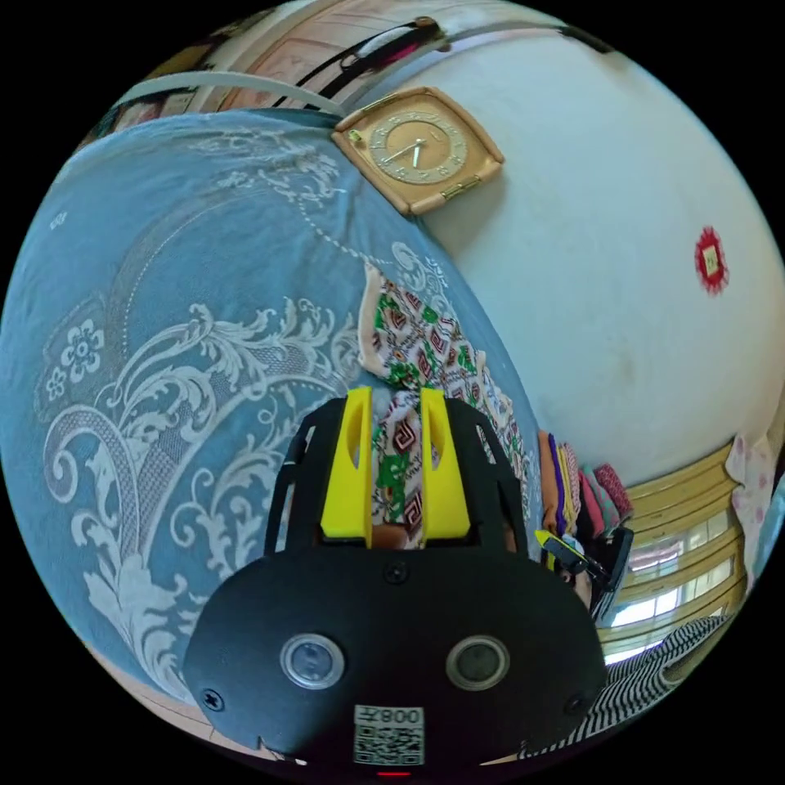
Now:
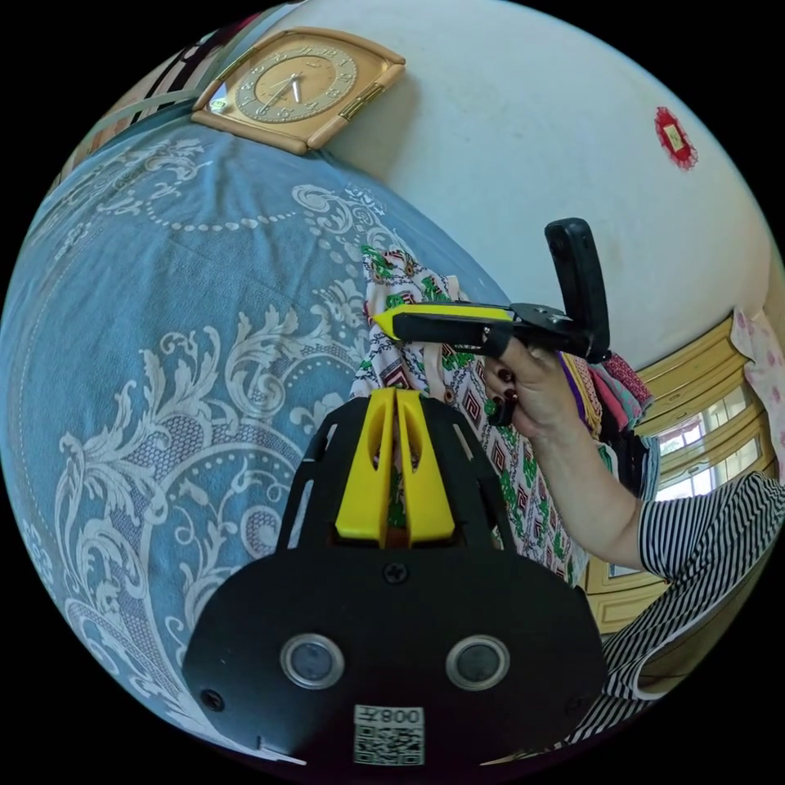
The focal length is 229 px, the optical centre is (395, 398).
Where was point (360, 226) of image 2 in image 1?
[429, 290]
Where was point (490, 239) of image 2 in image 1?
[521, 333]
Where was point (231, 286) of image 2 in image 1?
[347, 293]
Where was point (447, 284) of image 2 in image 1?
[477, 357]
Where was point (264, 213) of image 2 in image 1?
[373, 253]
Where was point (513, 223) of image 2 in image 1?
[545, 324]
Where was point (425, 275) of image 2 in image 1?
[463, 344]
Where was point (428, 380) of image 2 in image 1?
hidden
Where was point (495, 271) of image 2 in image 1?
[518, 360]
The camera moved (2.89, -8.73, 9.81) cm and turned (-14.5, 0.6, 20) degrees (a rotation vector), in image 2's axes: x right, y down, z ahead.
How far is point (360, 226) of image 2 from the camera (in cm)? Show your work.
Same point in image 1: (429, 290)
Lens distortion: too large to triangulate
Depth ≈ 39.1 cm
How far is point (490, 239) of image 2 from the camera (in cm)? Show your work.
Same point in image 1: (521, 333)
Lens distortion: too large to triangulate
Depth ≈ 76.9 cm
